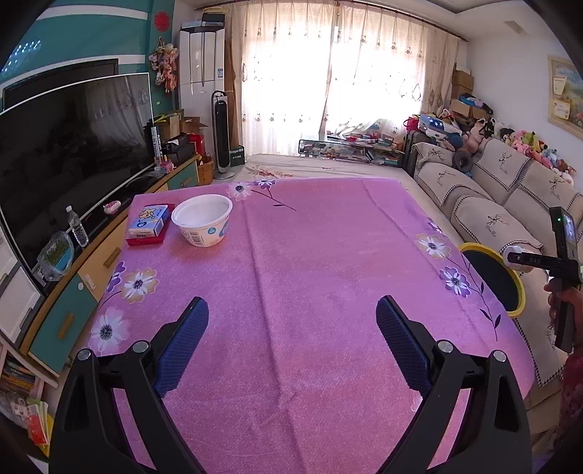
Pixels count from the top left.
> distance camera the pink tablecloth at x=309, y=284
0.280m
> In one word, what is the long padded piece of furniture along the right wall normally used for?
Sitting
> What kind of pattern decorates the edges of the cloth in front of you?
It has flowers with curling stems and leaves.
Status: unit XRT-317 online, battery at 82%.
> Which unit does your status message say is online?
XRT-317
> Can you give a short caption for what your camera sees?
Robot gripper over a living-room table
> Let me know the depth of pixel x=145, y=100.
1.304m
